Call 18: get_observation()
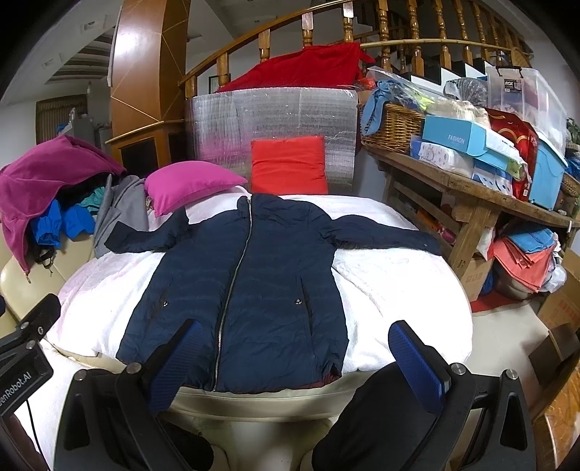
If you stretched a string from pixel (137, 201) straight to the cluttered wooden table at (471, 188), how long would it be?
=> 126.2 centimetres
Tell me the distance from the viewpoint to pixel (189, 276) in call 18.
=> 50.2 centimetres
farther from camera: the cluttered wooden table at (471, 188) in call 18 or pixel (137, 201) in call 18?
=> Pixel (137, 201) in call 18
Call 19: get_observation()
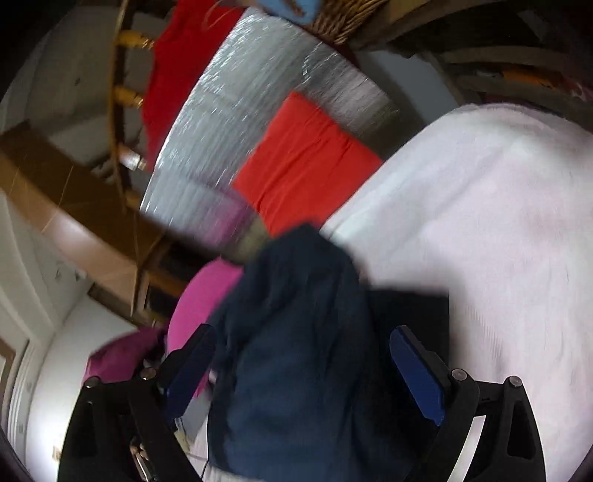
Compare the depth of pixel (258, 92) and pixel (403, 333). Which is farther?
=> Pixel (258, 92)
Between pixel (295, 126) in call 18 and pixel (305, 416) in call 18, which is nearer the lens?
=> Pixel (305, 416) in call 18
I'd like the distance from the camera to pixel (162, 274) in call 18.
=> 50.6 centimetres
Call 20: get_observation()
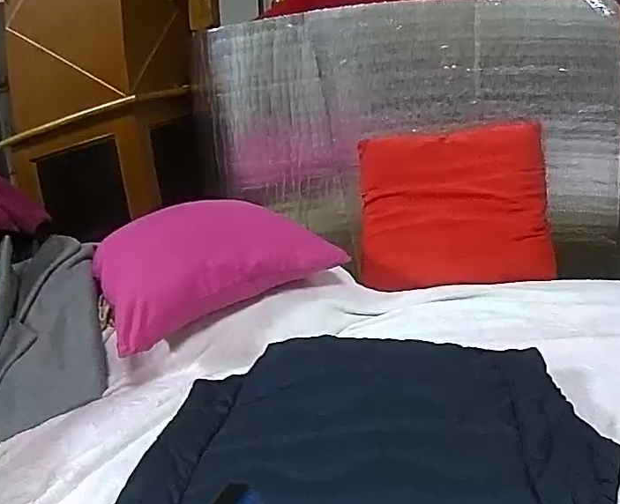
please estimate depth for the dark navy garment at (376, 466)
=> 45.5 centimetres
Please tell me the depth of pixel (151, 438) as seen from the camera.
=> 68.3 centimetres
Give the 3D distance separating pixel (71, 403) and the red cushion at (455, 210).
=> 81.5 centimetres
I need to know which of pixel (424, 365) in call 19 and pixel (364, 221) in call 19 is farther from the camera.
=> Pixel (364, 221) in call 19
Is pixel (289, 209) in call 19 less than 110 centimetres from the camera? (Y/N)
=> Y
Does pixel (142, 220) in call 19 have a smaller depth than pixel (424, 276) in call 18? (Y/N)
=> N
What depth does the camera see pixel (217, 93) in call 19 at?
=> 57.2 centimetres
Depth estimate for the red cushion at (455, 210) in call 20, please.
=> 108.2 centimetres
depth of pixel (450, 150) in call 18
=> 52.5 centimetres
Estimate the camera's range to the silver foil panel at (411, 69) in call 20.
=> 116.9 centimetres
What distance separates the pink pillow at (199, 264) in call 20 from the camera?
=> 84.2 centimetres
